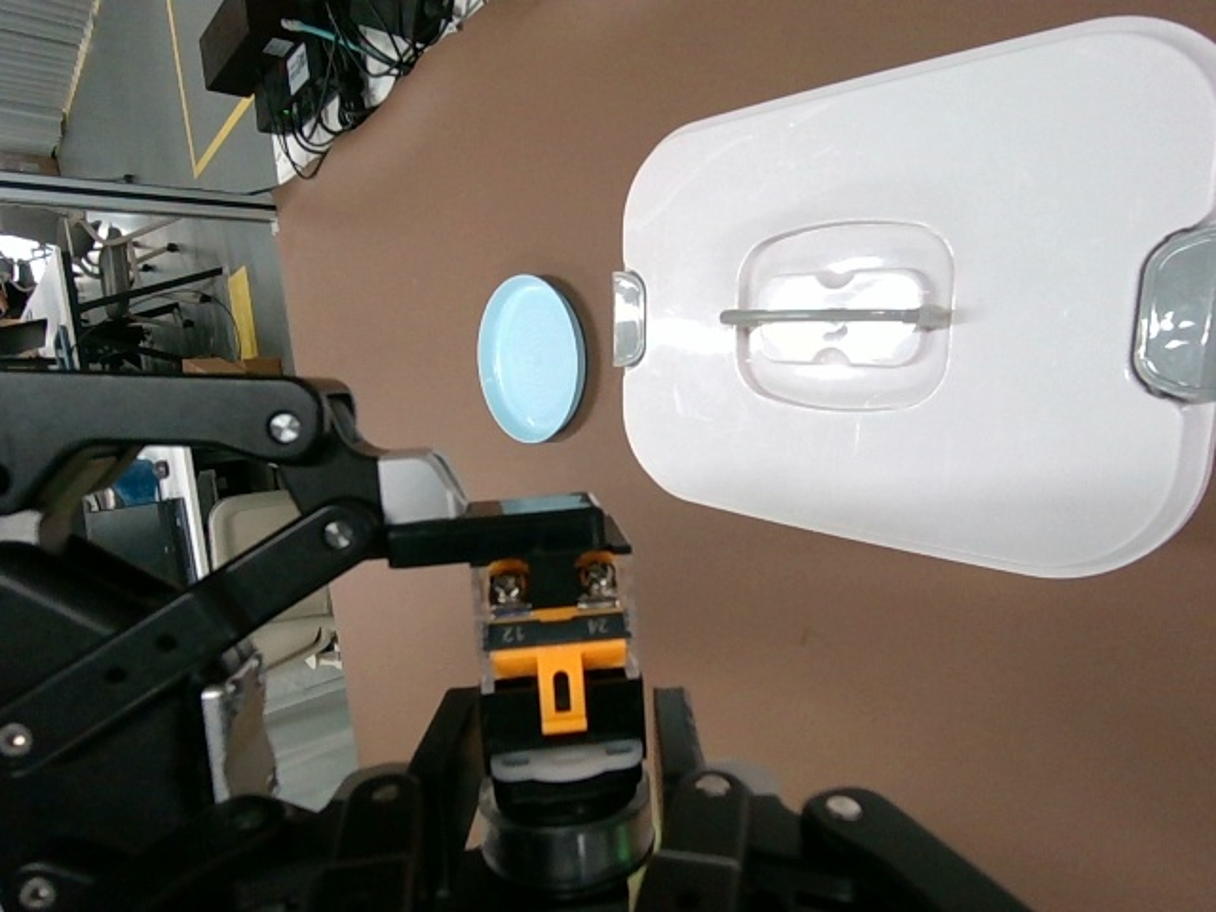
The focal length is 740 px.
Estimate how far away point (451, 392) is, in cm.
95.9
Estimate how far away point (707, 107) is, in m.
0.61
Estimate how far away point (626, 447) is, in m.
0.73
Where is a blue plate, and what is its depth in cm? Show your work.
Location: (529, 341)
Edges: (532, 276), (532, 441)
Span in pixels = 441 - 276 = 165 px
Real span ≈ 17.7 cm
Depth = focal length × real span / span in pixels = 740 × 17.7 / 165 = 79.4 cm
